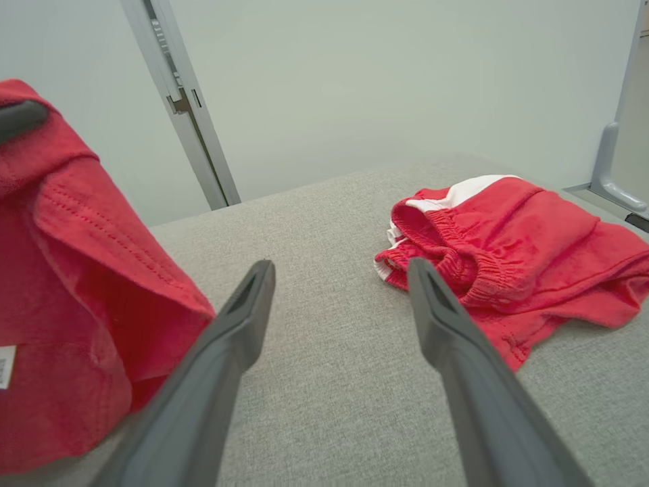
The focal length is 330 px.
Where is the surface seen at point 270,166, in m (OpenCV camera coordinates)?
(-0.125, -0.178, 0.773)

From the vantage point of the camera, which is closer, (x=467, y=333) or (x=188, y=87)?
(x=467, y=333)

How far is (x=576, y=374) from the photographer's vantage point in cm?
20.0

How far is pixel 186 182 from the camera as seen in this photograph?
2.480ft

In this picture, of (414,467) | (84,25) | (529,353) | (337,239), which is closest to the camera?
(414,467)

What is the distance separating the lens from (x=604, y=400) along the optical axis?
18.7 cm

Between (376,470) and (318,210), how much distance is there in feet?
0.964

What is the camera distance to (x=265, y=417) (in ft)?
0.691

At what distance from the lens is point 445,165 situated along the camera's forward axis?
1.597 feet

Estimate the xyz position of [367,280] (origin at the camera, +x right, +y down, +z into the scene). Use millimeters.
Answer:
(37, 32, 292)

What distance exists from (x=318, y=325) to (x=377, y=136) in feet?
2.026

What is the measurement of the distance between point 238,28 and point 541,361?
2.309 ft

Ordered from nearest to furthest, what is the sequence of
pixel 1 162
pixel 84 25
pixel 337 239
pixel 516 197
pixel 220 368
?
pixel 220 368, pixel 1 162, pixel 516 197, pixel 337 239, pixel 84 25

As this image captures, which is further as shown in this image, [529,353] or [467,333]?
[529,353]

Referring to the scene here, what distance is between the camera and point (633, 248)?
0.712ft

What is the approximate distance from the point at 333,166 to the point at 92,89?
0.509m

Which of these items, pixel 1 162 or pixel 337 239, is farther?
pixel 337 239

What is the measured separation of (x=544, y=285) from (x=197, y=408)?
9.23 inches

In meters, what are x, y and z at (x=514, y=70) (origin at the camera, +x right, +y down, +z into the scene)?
(0.427, -0.391, 0.735)

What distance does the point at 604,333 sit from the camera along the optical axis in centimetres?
21.6

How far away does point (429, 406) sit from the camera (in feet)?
0.656

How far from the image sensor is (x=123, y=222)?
15.6 cm

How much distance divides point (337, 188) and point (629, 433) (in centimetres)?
38.1
